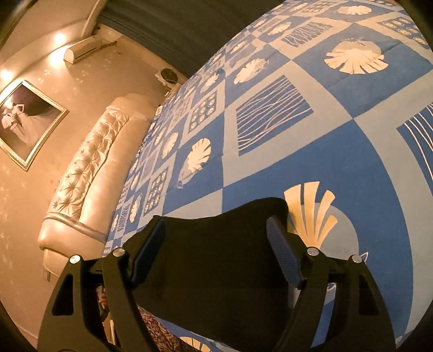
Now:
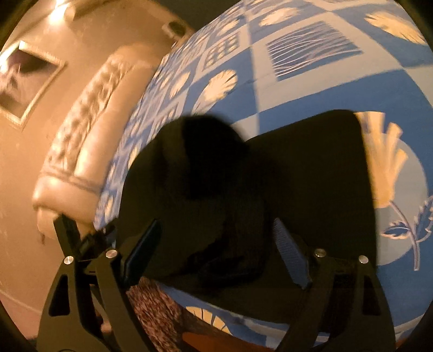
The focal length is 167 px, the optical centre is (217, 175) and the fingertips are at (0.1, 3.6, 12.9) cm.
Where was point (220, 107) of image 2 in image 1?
[197, 178]
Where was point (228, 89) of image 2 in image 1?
[203, 161]
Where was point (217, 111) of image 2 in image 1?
[195, 182]
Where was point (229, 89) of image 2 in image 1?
[204, 161]
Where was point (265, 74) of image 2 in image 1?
[231, 147]
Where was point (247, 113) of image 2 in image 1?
[216, 187]
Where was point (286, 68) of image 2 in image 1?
[247, 140]
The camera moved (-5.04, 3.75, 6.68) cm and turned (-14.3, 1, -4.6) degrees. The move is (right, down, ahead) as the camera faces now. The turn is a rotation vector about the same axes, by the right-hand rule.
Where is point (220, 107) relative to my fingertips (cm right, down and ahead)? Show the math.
Same point in image 1: (197, 178)
Lens distortion: too large to triangulate
Estimated depth ≈ 28.7 cm
Right of the camera ≈ 0.7 cm
Down from the camera ≈ -12.5 cm
From the fingertips = (right, down, depth) − fingertips = (0.7, -12.5, 28.7) − (0.1, 3.6, 12.9) = (0.6, -16.1, 15.8) cm
Between the fingers? no
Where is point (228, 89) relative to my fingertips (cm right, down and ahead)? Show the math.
Same point in image 1: (203, 161)
Lens distortion: too large to triangulate
Estimated depth ≈ 29.4 cm
Right of the camera ≈ 2.1 cm
Down from the camera ≈ -16.7 cm
From the fingertips = (right, down, depth) − fingertips = (2.1, -16.7, 29.4) − (0.1, 3.6, 12.9) = (2.0, -20.3, 16.5) cm
Between the fingers? no
